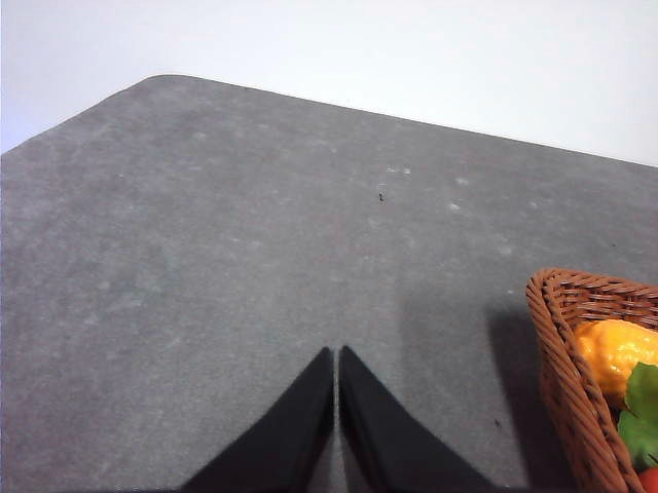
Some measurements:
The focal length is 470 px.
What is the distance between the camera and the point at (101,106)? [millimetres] 569
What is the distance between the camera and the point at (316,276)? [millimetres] 358
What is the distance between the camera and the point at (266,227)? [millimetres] 404
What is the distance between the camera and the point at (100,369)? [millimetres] 255
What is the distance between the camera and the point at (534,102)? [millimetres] 713
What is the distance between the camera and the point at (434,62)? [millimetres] 693
